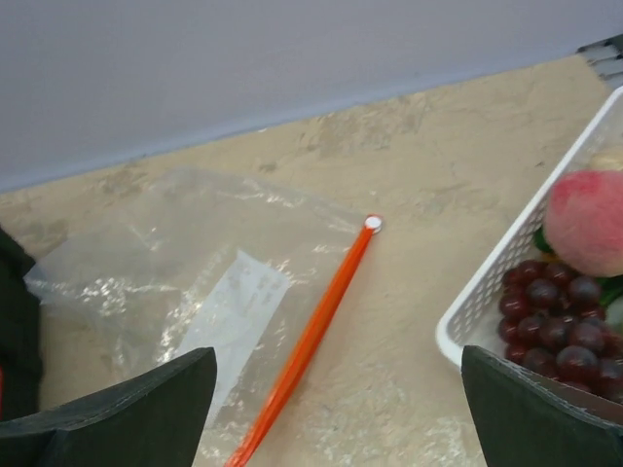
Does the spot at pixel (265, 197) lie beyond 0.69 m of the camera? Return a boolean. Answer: false
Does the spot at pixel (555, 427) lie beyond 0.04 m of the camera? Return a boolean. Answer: true
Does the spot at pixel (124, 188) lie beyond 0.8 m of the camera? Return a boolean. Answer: false
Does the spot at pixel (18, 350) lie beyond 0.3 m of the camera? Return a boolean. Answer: true
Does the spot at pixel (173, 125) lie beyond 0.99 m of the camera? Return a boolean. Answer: false
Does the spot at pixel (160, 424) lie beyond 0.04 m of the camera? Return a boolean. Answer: true
